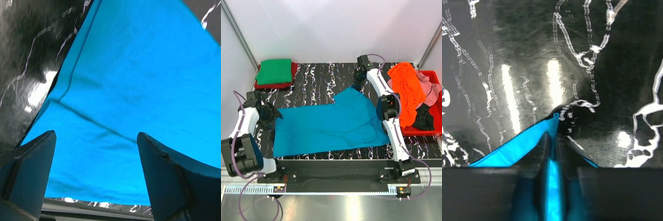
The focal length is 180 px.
Looking down the gripper's axis, the fingertips are behind the teal cloth at (144,83) by 3 inches.
For alignment with the teal cloth at (144,83), the direction of travel is right.
